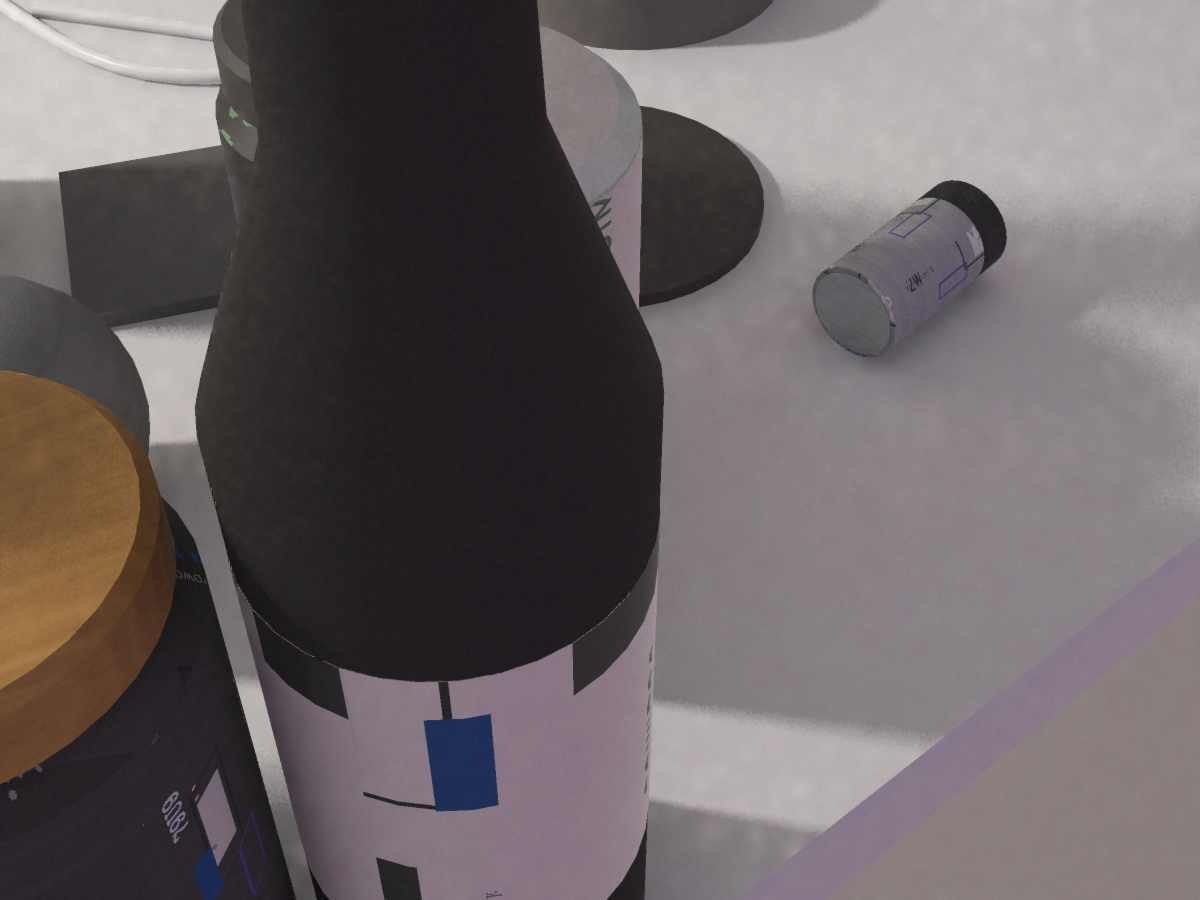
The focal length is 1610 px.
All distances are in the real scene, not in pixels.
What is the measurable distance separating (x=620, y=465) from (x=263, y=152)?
2.19 inches

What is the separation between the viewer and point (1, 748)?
18.4 cm

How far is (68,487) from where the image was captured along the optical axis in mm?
203

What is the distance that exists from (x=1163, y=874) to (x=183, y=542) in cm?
130.2

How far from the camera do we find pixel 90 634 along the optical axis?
0.19 m

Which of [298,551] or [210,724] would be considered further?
[210,724]

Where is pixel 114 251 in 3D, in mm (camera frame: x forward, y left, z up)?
(436, 132, 54)

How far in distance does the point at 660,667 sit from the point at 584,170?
12.3cm

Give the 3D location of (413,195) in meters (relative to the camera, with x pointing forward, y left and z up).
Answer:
(0.166, 0.019, 0.026)

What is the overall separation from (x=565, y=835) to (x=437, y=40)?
0.13 m

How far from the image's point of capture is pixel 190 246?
0.44m

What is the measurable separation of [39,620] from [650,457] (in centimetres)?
7.6

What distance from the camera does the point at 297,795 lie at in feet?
0.80

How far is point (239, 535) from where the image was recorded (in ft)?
0.65

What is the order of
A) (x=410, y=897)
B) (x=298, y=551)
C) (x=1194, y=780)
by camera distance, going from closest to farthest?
(x=298, y=551) → (x=410, y=897) → (x=1194, y=780)

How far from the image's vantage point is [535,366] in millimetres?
180

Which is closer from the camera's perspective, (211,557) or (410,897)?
(410,897)

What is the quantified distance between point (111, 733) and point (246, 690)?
0.14 metres

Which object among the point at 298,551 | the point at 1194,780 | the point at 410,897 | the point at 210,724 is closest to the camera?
the point at 298,551

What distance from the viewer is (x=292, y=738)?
229 millimetres

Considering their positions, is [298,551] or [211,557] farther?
[211,557]

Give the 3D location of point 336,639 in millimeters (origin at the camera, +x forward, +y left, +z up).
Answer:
(200, 33, -24)

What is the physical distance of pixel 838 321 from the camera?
41.1cm
